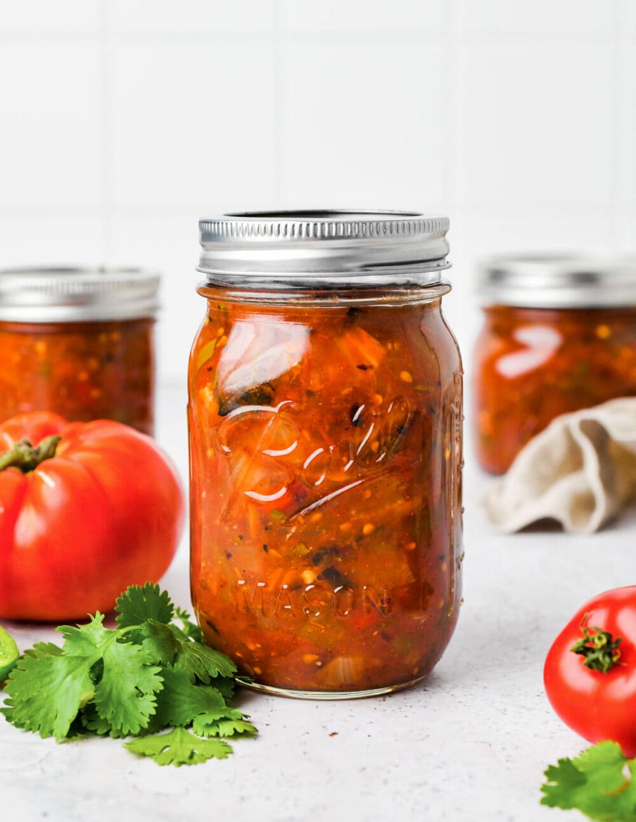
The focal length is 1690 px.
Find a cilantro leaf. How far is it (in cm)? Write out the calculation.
Position in the image: (179, 748)
Edge pixels: (125, 745), (231, 749)
Size in the image = √((231 − 125)² + (749 − 745)²) = 106 px
Real size ≈ 2.9 cm
Distance from the camera = focal length × real size ÷ size in the image = 1690 × 2.9 ÷ 106 = 46.2 cm
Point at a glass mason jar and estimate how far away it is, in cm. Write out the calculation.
Position in the image: (326, 451)
Edge pixels: (320, 214), (329, 695)
Size in the image = √((329 − 320)² + (695 − 214)²) = 481 px
Real size ≈ 13.7 cm
Distance from the camera = focal length × real size ÷ size in the image = 1690 × 13.7 ÷ 481 = 48.1 cm
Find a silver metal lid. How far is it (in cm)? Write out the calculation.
Position in the image: (324, 247)
Edge pixels: (203, 250), (447, 247)
Size in the image = √((447 − 203)² + (250 − 247)²) = 244 px
Real size ≈ 6.9 cm
Distance from the camera = focal length × real size ÷ size in the image = 1690 × 6.9 ÷ 244 = 47.8 cm
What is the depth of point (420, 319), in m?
0.49
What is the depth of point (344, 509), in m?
0.48
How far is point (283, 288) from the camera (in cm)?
47.6
